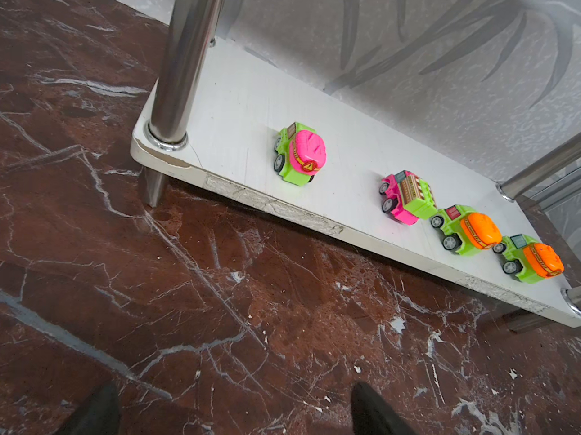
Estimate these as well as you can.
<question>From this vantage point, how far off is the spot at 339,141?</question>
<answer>Maybe 33.2 centimetres.</answer>
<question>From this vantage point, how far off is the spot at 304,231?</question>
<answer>Maybe 32.6 centimetres.</answer>
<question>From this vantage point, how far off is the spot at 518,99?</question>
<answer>Maybe 64.4 centimetres.</answer>
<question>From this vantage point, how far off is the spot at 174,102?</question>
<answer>Maybe 17.8 centimetres.</answer>
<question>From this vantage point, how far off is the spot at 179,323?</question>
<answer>Maybe 20.2 centimetres.</answer>
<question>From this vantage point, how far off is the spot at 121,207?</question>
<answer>Maybe 22.6 centimetres.</answer>
